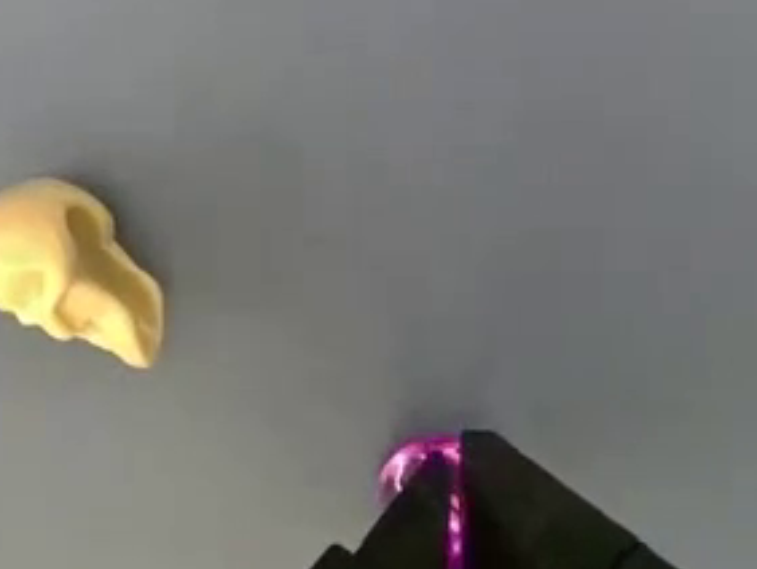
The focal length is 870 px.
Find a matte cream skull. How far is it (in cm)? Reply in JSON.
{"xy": [57, 275], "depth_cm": 9.5}
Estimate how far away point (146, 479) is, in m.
0.120
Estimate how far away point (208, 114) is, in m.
0.099
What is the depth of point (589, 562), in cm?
7.2
